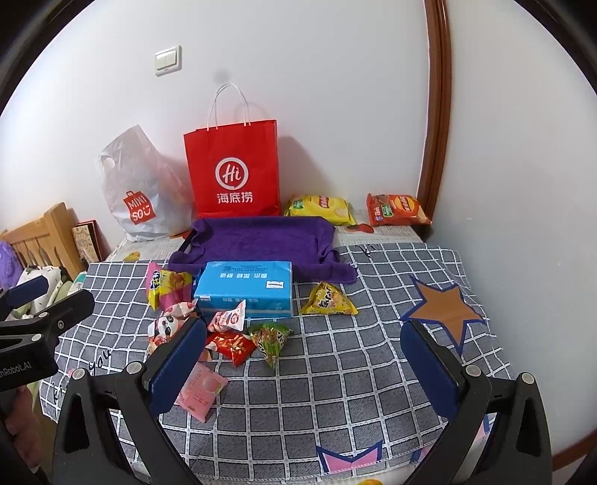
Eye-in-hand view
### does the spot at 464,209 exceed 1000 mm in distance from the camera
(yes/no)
No.

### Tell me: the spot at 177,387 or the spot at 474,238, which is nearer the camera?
The spot at 177,387.

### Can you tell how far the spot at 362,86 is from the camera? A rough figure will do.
Approx. 499 mm.

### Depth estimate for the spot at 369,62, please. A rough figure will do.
Approx. 454 mm.

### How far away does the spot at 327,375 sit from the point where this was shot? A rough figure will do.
Approx. 277 mm.

